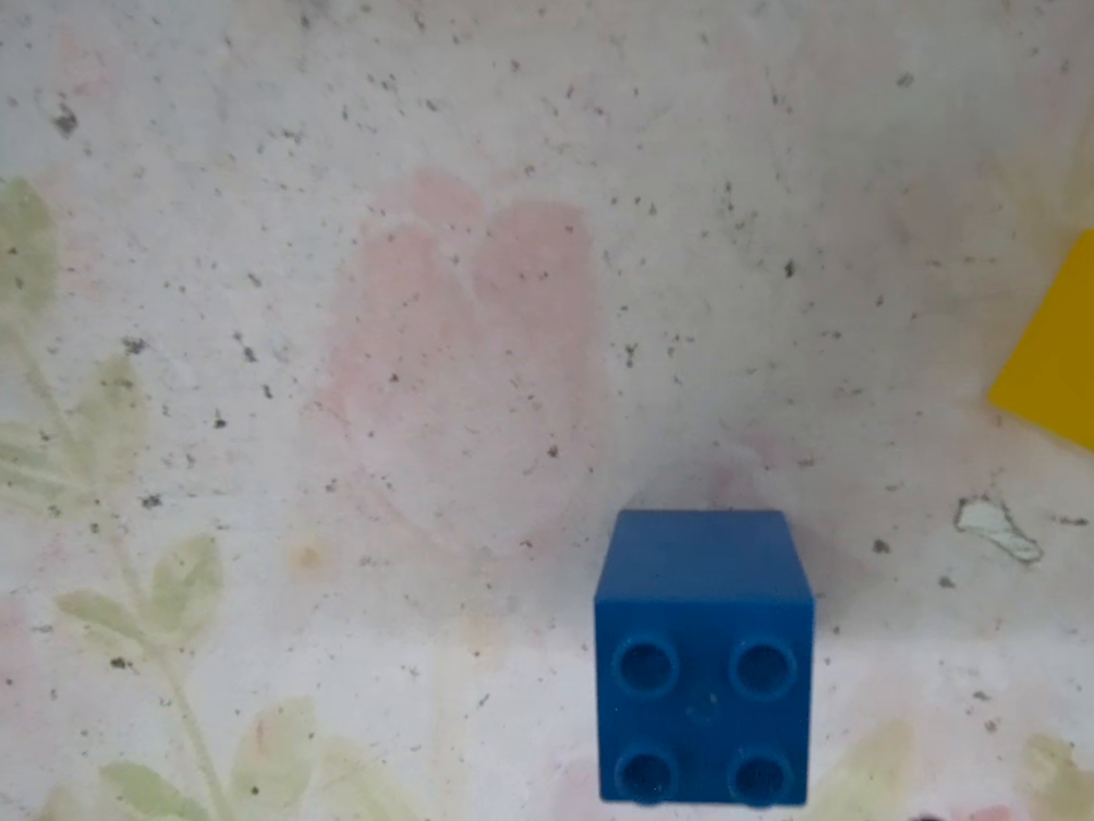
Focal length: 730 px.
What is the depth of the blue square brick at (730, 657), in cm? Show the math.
True span ≈ 3.0 cm
Endpoints: (596, 657), (811, 658)
Apparent span = √((811 - 596)² + (658 - 657)²) = 215 px
Depth = focal length × true span / apparent span = 730 × 3.0 / 215 = 10.2 cm
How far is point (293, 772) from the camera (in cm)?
15.8
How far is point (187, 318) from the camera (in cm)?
13.8
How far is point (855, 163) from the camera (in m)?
0.13
